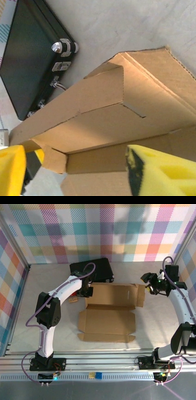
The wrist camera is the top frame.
1. Left or right: where is the metal handle at column 60, row 86 relative to the jaws?
A) right B) left
B)
2. What's the approach distance from the fingertips to the metal handle at column 60, row 86?
A) 7.9 inches B) 12.2 inches
B)
